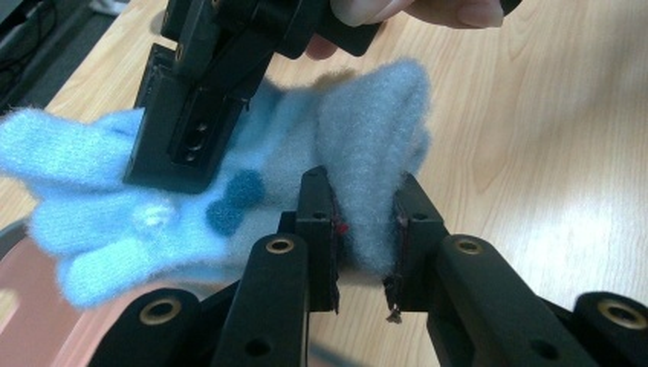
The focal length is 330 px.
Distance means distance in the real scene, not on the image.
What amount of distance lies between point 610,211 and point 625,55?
0.135m

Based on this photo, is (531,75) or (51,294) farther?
(531,75)

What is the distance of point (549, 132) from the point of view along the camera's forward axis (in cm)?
24.5

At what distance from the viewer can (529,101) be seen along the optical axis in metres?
0.259

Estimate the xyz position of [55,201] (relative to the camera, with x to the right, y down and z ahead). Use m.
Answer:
(-0.083, 0.005, 0.102)

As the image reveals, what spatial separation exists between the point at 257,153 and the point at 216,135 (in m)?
0.028

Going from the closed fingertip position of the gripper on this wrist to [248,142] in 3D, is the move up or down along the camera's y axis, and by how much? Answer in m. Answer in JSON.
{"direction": "up", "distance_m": 0.022}

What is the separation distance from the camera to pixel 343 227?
90 millimetres

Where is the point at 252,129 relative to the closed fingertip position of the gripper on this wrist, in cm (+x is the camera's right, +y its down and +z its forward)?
(-3.5, -2.7, 0.7)

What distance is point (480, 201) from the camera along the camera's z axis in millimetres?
236

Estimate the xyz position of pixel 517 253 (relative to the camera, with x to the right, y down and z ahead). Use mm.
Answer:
(127, 45, 217)

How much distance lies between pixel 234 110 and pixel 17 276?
0.762 feet

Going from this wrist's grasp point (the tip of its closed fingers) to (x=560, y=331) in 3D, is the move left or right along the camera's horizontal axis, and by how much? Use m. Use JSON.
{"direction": "right", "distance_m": 0.025}

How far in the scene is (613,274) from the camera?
0.657 feet

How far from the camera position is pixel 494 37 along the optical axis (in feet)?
0.957

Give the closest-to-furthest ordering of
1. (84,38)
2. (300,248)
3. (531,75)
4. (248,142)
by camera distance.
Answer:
(300,248) < (248,142) < (531,75) < (84,38)

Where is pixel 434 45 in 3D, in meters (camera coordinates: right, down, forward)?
(0.101, -0.127, 0.302)

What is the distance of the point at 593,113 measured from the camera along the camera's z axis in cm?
24.4

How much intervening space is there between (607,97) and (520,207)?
0.373 ft

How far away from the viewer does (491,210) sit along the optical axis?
0.232 meters

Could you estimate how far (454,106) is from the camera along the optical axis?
0.272 metres

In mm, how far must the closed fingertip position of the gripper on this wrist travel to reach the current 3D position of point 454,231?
145

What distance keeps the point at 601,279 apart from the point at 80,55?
1.922 metres

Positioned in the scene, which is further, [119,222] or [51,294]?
[51,294]

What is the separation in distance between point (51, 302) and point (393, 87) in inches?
11.13

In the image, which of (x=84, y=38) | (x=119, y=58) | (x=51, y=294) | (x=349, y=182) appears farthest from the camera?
(x=84, y=38)
